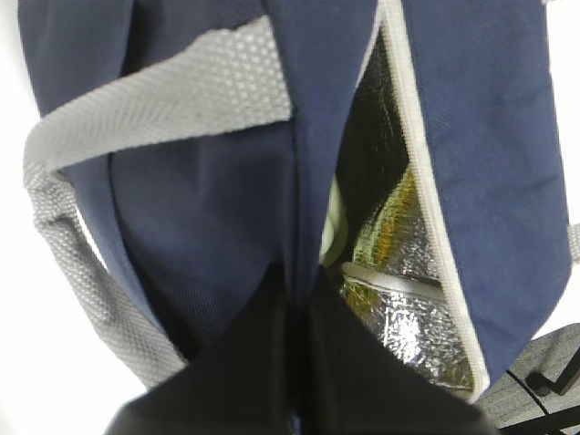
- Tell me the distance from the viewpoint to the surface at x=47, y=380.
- Close to 353 millimeters.
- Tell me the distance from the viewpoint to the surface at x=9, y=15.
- Close to 298 millimeters.
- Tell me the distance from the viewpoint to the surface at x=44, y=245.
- Close to 330 millimeters.
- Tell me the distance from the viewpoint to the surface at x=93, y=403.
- Close to 365 millimeters.
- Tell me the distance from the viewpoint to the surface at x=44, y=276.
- Close to 337 millimeters.
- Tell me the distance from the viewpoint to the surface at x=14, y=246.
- Close to 328 millimeters.
